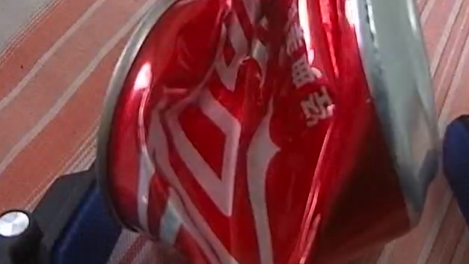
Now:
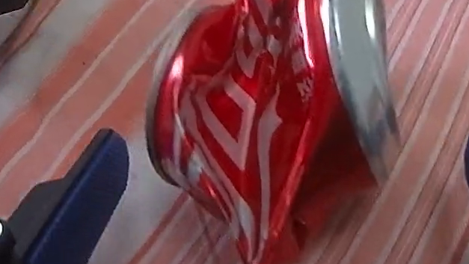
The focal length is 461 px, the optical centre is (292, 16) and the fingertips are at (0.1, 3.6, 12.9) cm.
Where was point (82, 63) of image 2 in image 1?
[21, 67]
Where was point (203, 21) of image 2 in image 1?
[177, 14]
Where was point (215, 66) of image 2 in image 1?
[192, 73]
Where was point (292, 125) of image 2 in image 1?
[295, 155]
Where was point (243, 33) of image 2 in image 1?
[225, 33]
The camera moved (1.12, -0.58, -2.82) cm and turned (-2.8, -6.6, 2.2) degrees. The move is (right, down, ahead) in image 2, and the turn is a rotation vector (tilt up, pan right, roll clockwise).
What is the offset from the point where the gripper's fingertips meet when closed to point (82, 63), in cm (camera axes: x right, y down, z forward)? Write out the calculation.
In image 1: (21, 67)
Lens distortion: too large to triangulate
Estimated depth ≈ 17.2 cm
Right of the camera ≈ -8.5 cm
Down from the camera ≈ 1.9 cm
Offset = (right, down, depth) - fingertips = (-8.5, 1.9, 17.2) - (0.1, 3.6, 12.9) = (-8.6, -1.7, 4.3) cm
Between the fingers? no
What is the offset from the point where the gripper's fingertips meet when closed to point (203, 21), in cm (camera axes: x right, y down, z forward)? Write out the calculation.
In image 1: (177, 14)
Lens distortion: small
Corrected for the turn = (177, 14) rotated by (2.8, 6.6, -2.2) degrees = (232, -5)
Parallax in x = 232 - 203 = 29 px
Pixels from centre = 232 - 292 = -60 px
Depth = (focal length * move right - pixels from centre * move ahead) / parallax = (461 * 1.12 - (-60) * (-2.82)) / 29 = (516.32 - 169.2) / 29 = 347.12 / 29 = 12.0 cm
Right of the camera = (x - centre x) * depth / focal length = (203 - 292) * 12.0 / 461 = -2.3 cm
Down from the camera = (y - centre y) * depth / focal length = (21 - 16) * 12.0 / 461 = 0.1 cm
Offset = (right, down, depth) - fingertips = (-2.3, 0.1, 12.0) - (0.1, 3.6, 12.9) = (-2.4, -3.5, -0.9) cm
Between the fingers? no
